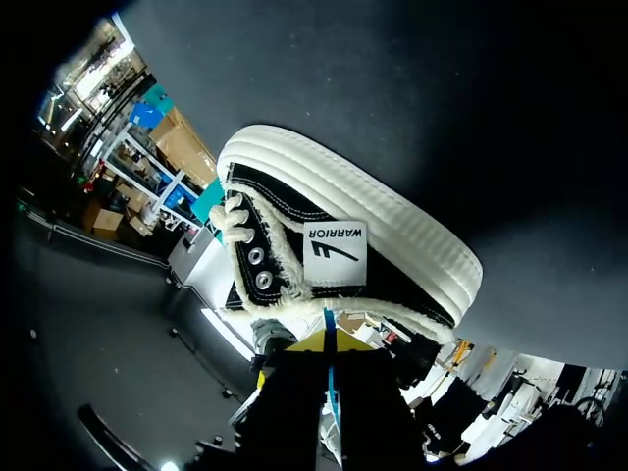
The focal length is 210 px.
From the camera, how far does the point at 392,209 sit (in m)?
0.11

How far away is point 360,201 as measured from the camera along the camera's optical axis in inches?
4.40

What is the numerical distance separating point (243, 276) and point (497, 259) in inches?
5.98

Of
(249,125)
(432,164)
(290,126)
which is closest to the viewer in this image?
(432,164)

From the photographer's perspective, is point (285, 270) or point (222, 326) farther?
point (222, 326)

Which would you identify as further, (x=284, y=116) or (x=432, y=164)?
(x=284, y=116)

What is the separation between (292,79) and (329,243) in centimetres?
9.1

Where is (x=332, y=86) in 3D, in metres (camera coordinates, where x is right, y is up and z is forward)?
(0.002, 0.071, 0.069)

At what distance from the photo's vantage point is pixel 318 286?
114 mm

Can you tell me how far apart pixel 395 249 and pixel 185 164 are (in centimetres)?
87.3

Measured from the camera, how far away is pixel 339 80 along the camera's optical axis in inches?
2.52

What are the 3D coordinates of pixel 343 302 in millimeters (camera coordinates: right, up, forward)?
(9, -28, 108)

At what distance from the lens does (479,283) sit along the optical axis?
10.1 cm

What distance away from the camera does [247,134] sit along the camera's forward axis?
0.14 meters

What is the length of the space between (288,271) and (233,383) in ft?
12.69

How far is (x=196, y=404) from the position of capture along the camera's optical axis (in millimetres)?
2020

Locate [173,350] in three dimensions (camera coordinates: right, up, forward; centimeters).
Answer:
(-250.4, -164.2, 235.9)

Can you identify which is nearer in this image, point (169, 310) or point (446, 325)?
point (446, 325)

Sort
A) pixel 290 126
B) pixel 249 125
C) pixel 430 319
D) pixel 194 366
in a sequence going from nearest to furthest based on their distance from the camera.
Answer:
pixel 430 319
pixel 290 126
pixel 249 125
pixel 194 366

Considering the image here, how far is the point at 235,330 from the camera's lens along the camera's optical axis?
2907mm

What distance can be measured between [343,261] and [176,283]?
3.84 meters

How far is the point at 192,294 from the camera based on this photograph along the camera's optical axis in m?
2.90

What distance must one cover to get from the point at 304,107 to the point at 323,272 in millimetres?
93
